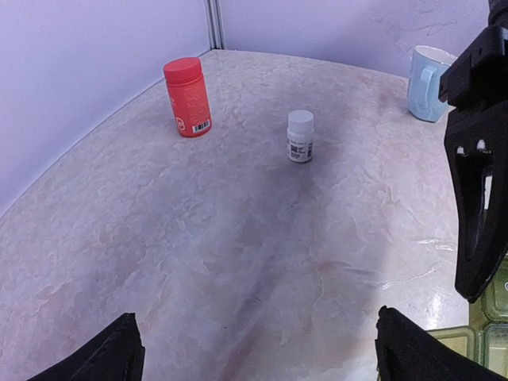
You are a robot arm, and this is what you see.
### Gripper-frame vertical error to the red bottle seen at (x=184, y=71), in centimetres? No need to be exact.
Move the gripper 8 centimetres up.

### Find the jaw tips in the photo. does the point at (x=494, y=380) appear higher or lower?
The point at (x=494, y=380) is lower in the photo.

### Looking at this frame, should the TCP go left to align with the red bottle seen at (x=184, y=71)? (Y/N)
Y

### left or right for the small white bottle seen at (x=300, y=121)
Going by the photo, right.

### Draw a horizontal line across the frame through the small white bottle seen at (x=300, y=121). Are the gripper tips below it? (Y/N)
Y.

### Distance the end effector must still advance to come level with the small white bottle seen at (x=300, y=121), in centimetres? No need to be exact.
25 centimetres along the approach axis.

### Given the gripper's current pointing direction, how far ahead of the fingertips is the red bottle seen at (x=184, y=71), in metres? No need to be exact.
0.30 metres from the fingertips.

